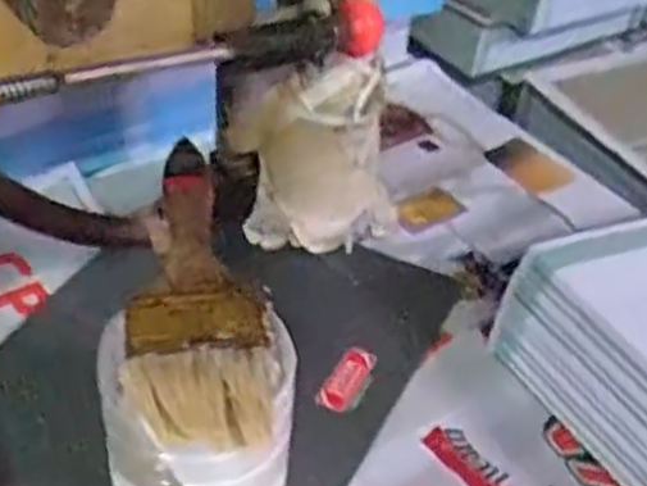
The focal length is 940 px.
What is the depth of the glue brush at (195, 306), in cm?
42.8
